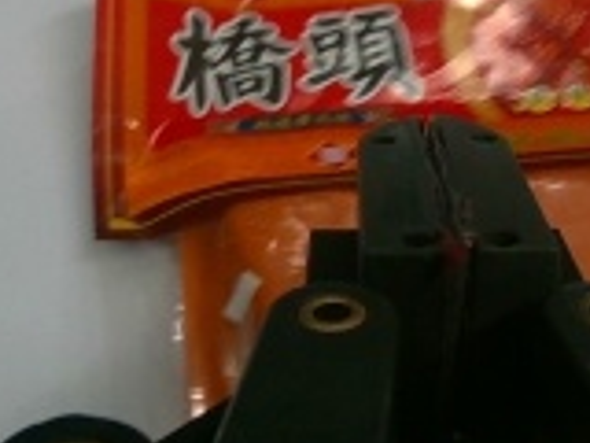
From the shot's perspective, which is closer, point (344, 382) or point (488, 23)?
point (344, 382)

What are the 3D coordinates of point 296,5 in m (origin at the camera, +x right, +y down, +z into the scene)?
(0.001, -0.062, 0.227)

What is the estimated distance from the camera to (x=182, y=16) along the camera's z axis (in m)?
0.219

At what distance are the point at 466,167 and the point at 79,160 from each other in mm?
142

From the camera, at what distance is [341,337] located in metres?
0.068

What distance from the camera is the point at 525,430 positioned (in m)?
0.077

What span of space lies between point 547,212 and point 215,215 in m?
0.076

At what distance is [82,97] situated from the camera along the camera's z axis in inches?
8.66

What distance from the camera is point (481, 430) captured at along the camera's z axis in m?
0.079

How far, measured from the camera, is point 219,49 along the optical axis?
21.8 centimetres

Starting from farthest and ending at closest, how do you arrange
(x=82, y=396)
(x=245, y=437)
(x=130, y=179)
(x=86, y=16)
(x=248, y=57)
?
(x=86, y=16)
(x=248, y=57)
(x=130, y=179)
(x=82, y=396)
(x=245, y=437)

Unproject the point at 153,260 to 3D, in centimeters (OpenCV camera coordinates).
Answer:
(-3.3, 0.9, 19.2)

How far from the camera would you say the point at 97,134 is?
20.1 centimetres

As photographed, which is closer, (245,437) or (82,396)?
(245,437)

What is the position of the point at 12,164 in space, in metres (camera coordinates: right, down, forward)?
(-0.071, -0.015, 0.207)

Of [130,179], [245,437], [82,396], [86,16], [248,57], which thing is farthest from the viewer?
[86,16]

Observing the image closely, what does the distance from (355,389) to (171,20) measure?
0.567ft

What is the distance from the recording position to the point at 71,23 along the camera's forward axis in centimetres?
23.6

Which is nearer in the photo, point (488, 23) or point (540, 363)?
point (540, 363)

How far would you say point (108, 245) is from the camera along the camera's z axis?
194 millimetres

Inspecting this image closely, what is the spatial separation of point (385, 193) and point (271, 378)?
28mm

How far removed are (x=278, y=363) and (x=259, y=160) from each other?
131 mm
